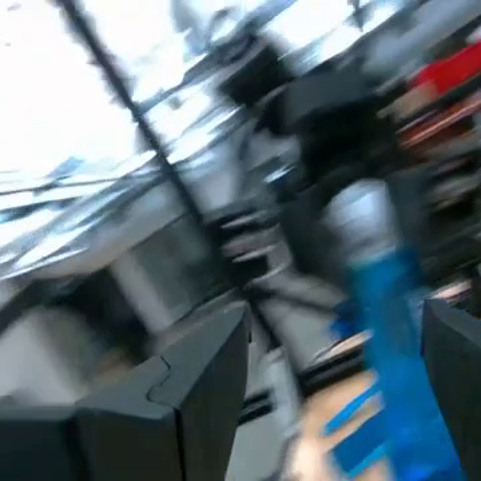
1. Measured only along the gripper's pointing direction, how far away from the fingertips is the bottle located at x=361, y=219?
~14.8 cm
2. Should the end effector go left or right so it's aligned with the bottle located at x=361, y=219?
right
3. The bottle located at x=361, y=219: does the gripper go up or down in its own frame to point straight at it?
down
